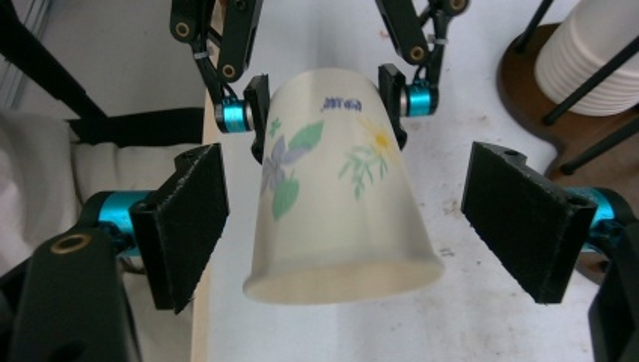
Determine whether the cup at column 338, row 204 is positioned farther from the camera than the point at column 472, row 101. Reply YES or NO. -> NO
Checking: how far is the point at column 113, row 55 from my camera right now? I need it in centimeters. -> 121.0 cm
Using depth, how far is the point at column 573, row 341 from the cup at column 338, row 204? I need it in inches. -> 7.8 in
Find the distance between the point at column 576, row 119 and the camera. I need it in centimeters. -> 23.0 cm
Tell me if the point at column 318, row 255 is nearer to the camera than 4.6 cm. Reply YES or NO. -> NO
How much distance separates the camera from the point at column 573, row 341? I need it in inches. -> 7.7 in
